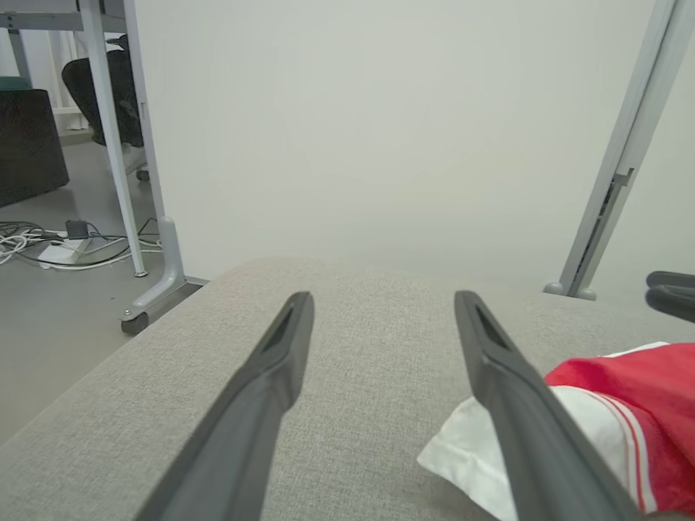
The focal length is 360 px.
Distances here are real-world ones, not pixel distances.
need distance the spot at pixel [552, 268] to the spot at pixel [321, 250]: about 52.0 cm
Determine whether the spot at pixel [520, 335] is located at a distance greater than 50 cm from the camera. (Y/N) N
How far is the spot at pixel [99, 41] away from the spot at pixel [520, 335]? about 114.3 cm
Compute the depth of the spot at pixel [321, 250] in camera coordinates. about 85.5 cm
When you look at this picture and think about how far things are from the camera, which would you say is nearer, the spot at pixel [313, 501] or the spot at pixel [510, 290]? the spot at pixel [313, 501]
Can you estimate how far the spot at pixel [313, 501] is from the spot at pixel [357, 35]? about 71.7 cm
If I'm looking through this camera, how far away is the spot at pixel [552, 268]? about 71.4 cm
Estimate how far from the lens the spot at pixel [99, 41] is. about 92.3 cm
